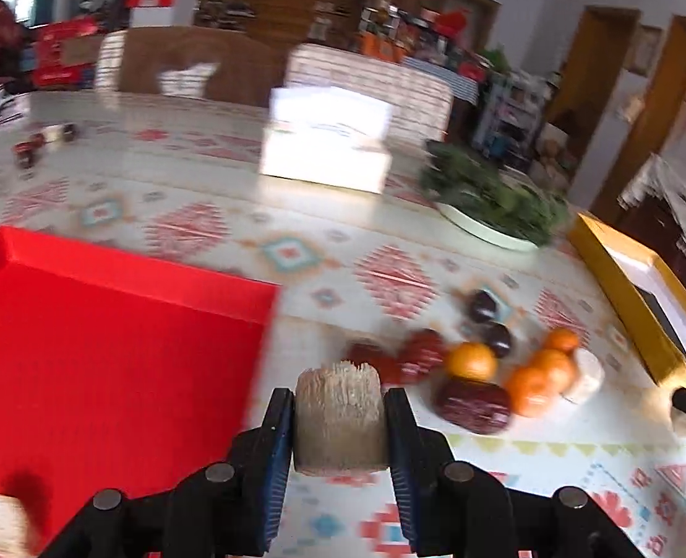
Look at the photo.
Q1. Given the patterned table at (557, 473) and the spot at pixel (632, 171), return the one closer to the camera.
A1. the patterned table at (557, 473)

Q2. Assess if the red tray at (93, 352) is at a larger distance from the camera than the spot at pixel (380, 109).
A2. no

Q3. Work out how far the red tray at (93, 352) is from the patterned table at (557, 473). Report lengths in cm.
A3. 30.6 centimeters

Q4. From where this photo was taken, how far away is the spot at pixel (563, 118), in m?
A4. 3.148 meters

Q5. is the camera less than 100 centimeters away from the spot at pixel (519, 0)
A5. no

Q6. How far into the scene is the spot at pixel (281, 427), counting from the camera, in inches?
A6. 3.8 inches

